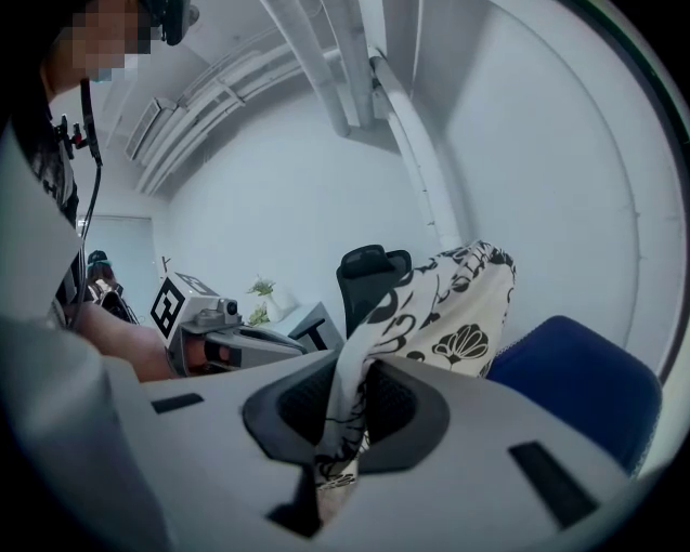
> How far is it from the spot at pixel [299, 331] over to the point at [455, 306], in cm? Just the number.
82.3
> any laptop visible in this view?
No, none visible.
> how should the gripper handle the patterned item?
Pinch a fold of the cloth firmly and lift slowly so it doesn't slip or snag.
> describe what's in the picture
A fisheye wrist view of a white room with overhead pipes, where dark gripper jaws are at a black-and-cream patterned cloth, with chairs, a plant, a second gripper device with a marker cube and people nearby.
